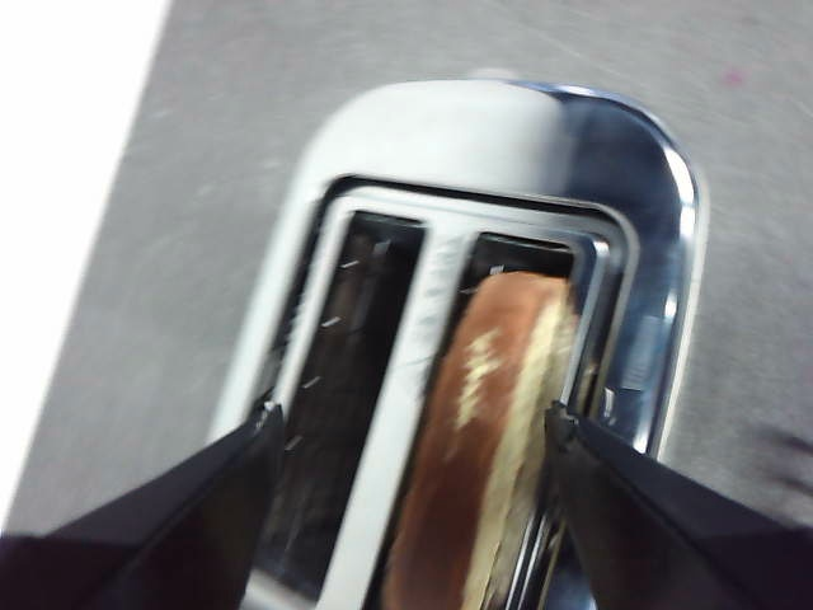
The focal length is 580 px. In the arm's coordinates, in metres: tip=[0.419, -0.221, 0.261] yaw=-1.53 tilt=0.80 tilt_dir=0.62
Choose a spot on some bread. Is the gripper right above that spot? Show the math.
Bread: pixel (496, 407)
Going straight down, the gripper lands at: (466, 430)
Gap right in the image ~ 0.007 m
Gap up in the image ~ 0.006 m
Image right, in the arm's axes = (cos(yaw), sin(yaw)) = (cos(-1.53), sin(-1.53)) = (0.041, -0.999)
Image up, in the arm's axes = (-sin(yaw), cos(yaw)) = (0.999, 0.041)
Move = gap right * image right + gap up * image up = 0.007 * (0.041, -0.999) + 0.006 * (0.999, 0.041) = (0.006, -0.007) m
Goal = tip + move = (0.419, -0.221) + (0.006, -0.007) = (0.425, -0.228) m
Length of the move = sqrt(0.006**2 + (-0.007)**2) = 0.009 m
Lined up (within 0.02 m)? 0.009 < 0.02, so yes
